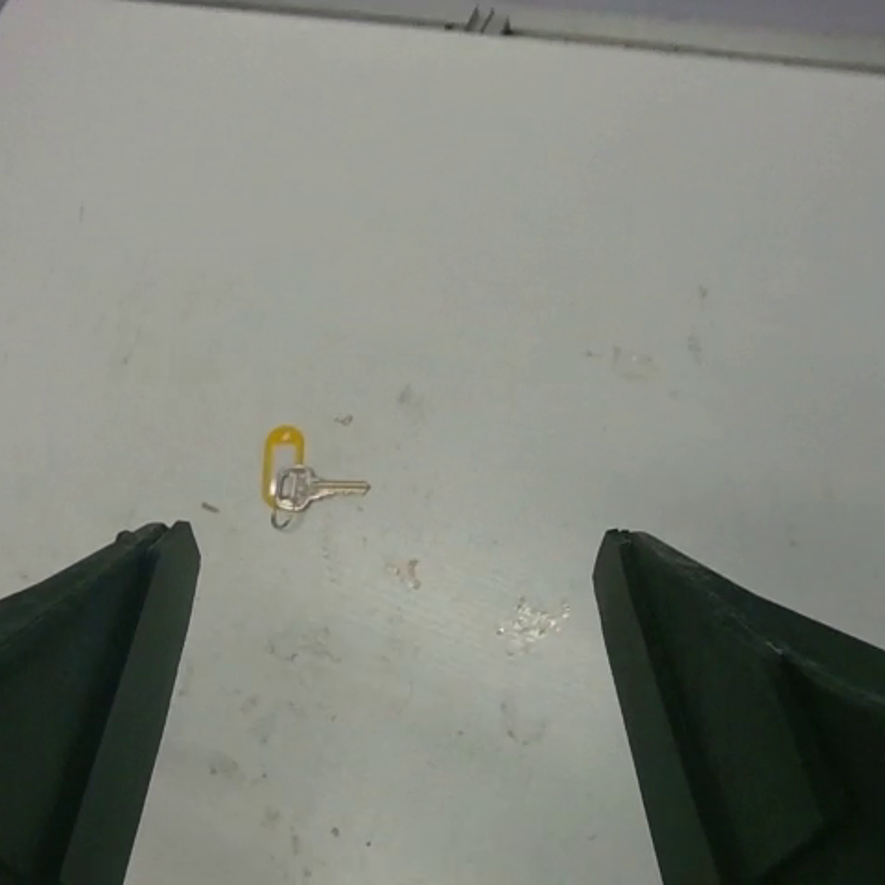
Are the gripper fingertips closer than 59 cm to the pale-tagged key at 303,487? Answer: yes
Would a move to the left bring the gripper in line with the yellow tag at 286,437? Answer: yes
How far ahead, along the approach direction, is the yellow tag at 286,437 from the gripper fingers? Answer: 217 mm from the fingertips.
